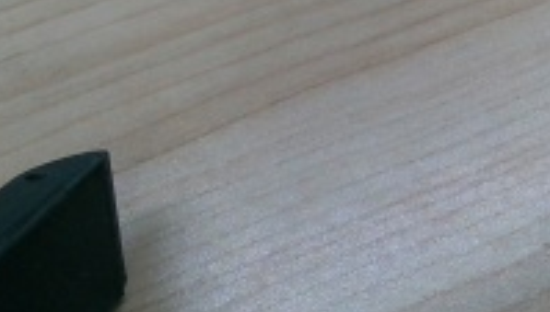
What is the distance between the camera and the surface at (x=42, y=62)? I need it in centimeters. -> 10.1
how far is it the surface at (x=280, y=299) to the surface at (x=451, y=48)
I need it in centimeters. -> 4.7
Please compute the straight-line distance between the surface at (x=371, y=233) and the surface at (x=338, y=260). I need it in centimeters. -> 0.6
Say the depth of the surface at (x=338, y=260). I need it in centimeters. -> 8.2
Tell me the distance between the camera and the surface at (x=468, y=153). I need it in centimeters. -> 8.6
depth of the surface at (x=451, y=48)
I need it in centimeters. -> 9.4
